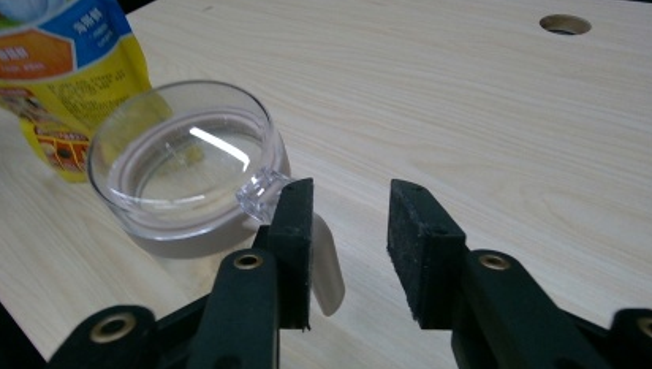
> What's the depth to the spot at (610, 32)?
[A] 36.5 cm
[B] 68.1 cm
[A] 36.5 cm
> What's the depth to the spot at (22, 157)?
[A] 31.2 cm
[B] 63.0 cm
[A] 31.2 cm
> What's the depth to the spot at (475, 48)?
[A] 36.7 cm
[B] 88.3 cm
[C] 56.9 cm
[A] 36.7 cm
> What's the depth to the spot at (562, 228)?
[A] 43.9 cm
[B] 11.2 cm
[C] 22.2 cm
[C] 22.2 cm
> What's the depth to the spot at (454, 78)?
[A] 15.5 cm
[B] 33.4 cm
[B] 33.4 cm
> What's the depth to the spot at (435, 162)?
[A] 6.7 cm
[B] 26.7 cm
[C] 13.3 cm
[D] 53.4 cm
[B] 26.7 cm
